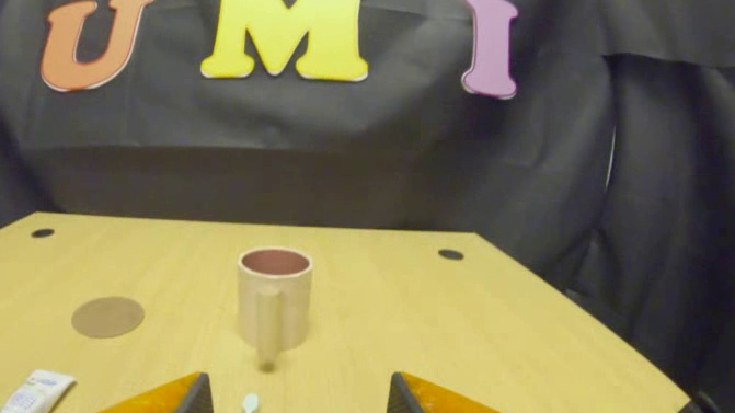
Between the cup at 275,297 and pixel 374,241, the object deeper in the scene is pixel 374,241.
In this photo, of pixel 566,96 and pixel 199,344, the more distant one is pixel 566,96.
The estimated depth of the coaster at 106,317 from the camera is 12 inches.
From the lens, pixel 392,112 is about 29 inches away.
